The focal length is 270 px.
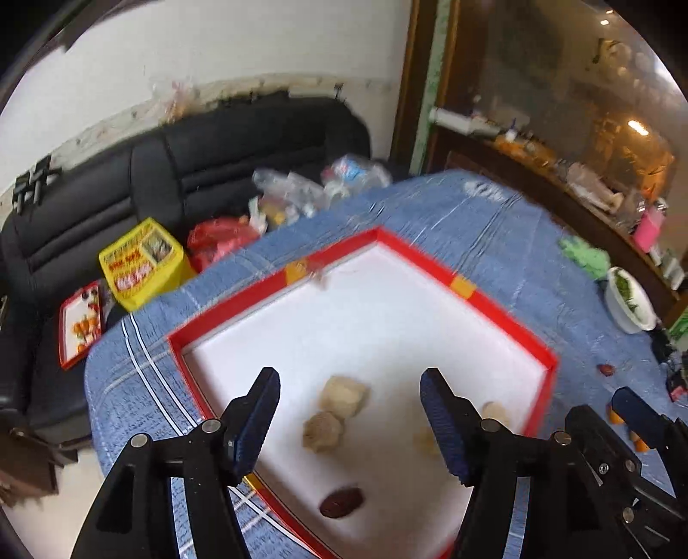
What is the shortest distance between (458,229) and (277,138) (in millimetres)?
876

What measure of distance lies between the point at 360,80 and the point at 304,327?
1.468 metres

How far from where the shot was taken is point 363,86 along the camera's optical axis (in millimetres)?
1065

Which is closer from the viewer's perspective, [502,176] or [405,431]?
[405,431]

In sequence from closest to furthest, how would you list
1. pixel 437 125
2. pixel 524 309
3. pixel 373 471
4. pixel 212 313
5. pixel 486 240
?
pixel 373 471, pixel 212 313, pixel 524 309, pixel 486 240, pixel 437 125

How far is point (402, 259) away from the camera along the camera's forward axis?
30.5 cm

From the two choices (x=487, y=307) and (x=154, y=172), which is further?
(x=154, y=172)

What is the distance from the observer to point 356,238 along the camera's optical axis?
0.291m

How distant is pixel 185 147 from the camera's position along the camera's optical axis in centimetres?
71.0

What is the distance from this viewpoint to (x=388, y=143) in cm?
134.4

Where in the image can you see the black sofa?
(129, 172)

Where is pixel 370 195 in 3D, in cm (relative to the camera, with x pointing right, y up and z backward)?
(4.1, 18.5, -41.8)

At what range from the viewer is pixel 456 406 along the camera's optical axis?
3.28 inches

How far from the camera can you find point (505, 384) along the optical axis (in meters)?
0.210

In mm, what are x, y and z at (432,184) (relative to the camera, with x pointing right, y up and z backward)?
(180, 251, -487)

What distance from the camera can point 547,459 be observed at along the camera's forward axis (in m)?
0.053

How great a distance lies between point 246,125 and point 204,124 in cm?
17.0

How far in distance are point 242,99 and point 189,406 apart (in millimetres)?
1196
